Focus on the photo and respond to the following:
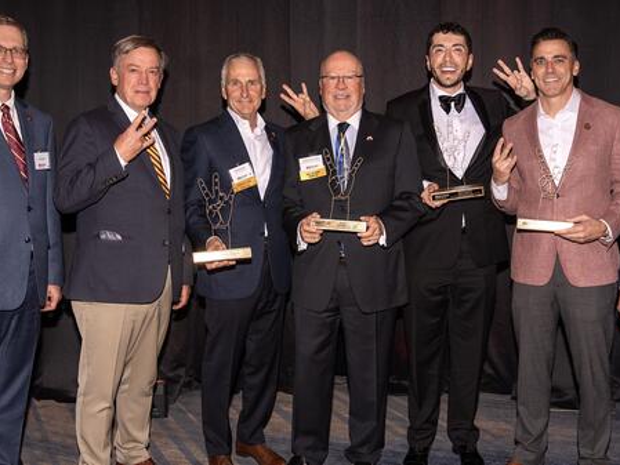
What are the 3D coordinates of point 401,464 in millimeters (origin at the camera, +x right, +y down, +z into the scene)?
(490, 1247, 4260)

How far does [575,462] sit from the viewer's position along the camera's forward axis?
13.9 feet

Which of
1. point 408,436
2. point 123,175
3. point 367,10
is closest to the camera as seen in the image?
point 123,175

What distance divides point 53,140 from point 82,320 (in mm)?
888

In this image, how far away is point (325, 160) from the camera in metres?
3.86

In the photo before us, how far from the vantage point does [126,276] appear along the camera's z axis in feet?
12.1

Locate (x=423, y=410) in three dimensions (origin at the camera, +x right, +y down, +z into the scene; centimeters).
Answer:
(60, 94, 418)

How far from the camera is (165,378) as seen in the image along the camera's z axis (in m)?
5.56

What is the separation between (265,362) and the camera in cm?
423

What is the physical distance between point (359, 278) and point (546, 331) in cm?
95

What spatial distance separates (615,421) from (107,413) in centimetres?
311

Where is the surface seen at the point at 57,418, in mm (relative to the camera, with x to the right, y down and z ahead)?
(-1617, 1194, 5174)

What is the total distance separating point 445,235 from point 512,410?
5.64 feet

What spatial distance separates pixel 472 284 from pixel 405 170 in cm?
72

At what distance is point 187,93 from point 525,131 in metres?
2.57

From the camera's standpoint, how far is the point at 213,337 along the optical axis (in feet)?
13.3

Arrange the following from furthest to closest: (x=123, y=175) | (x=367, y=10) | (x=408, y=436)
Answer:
(x=367, y=10) → (x=408, y=436) → (x=123, y=175)

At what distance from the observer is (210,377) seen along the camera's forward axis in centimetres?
407

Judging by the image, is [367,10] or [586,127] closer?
[586,127]

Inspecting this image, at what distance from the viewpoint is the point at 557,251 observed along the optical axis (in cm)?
373

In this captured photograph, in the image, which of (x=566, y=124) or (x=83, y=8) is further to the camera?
(x=83, y=8)

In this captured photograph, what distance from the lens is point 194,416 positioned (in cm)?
517
